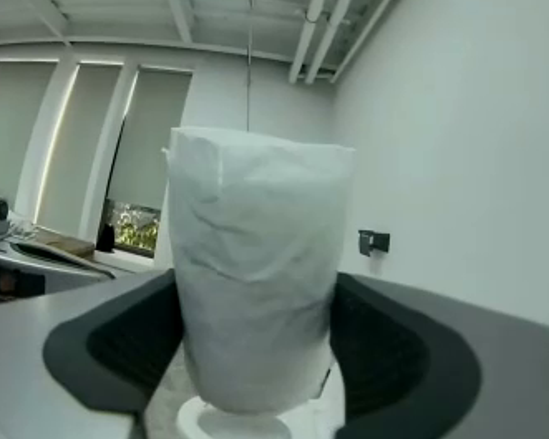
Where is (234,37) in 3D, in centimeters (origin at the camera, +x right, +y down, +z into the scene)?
(-39.3, -184.8, 208.9)

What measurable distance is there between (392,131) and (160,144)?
2.179 metres

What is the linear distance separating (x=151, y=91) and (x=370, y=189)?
243.9 cm

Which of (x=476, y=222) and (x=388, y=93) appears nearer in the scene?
(x=476, y=222)

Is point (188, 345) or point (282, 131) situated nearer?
point (188, 345)

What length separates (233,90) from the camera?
91.16 inches

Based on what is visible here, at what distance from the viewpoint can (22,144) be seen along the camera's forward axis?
2109 mm

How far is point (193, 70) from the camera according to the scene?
2274 mm

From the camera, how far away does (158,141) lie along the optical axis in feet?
7.766

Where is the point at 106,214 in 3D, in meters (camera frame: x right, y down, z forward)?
(-1.774, 0.027, 2.388)

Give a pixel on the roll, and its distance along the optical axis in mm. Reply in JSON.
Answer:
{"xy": [254, 272], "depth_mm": 95}

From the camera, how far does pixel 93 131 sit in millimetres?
2253

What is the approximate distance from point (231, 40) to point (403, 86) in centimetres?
184.5

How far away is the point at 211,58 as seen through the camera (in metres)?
2.270

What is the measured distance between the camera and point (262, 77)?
2.350 meters

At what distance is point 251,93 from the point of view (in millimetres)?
2345

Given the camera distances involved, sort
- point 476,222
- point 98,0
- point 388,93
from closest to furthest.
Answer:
1. point 476,222
2. point 388,93
3. point 98,0

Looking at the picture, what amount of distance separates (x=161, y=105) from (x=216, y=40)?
92.7cm
